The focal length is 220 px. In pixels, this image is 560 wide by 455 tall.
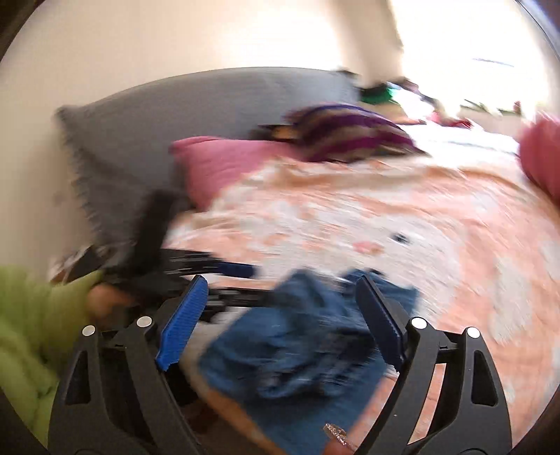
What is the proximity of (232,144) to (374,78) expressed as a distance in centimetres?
249.3

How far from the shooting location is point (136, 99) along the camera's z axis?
0.606 meters

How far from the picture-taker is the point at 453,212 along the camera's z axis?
0.382 metres

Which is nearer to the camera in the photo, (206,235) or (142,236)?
(142,236)

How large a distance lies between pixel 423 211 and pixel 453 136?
1.072m

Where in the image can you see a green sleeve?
(31,315)

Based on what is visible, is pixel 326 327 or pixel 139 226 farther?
pixel 326 327

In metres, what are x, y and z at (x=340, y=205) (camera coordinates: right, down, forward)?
(0.158, -0.046, 0.550)

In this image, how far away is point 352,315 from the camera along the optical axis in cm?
23.0

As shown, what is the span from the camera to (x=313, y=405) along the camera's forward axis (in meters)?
0.149

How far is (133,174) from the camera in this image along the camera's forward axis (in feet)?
2.077

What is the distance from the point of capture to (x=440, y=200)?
1.430ft

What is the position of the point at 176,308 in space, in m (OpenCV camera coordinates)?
(-0.046, 0.038, 0.082)

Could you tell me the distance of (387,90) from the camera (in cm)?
145.0

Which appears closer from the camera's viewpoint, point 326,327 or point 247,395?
point 247,395

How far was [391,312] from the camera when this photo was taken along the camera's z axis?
0.080m

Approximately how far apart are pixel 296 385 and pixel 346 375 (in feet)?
0.168

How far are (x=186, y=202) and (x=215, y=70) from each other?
2.361ft
